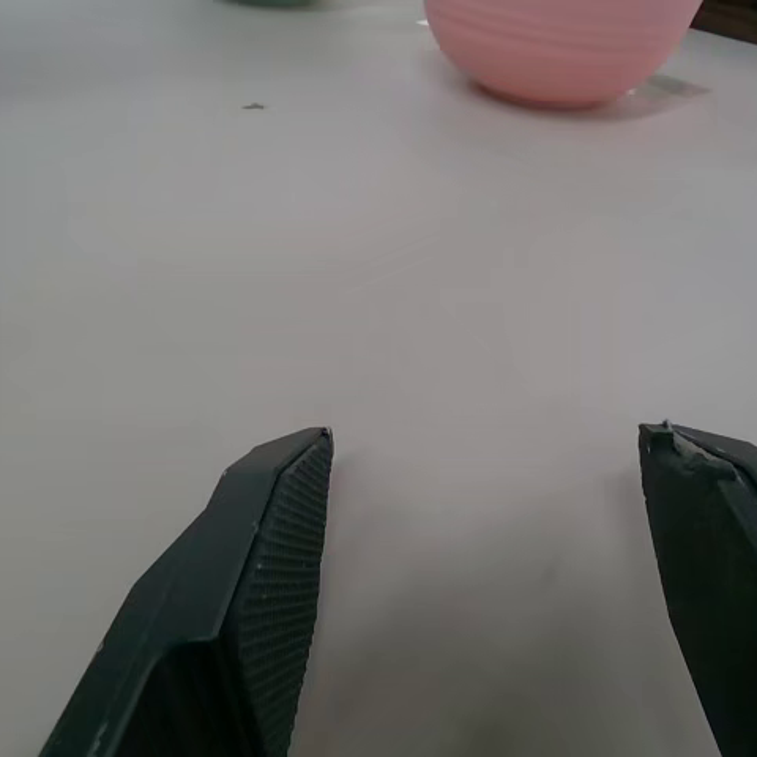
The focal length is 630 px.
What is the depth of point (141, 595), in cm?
6.2
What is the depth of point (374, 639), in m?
0.090
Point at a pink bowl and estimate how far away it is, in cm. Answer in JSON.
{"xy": [554, 54], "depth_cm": 25.3}
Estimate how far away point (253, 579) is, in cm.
6.4
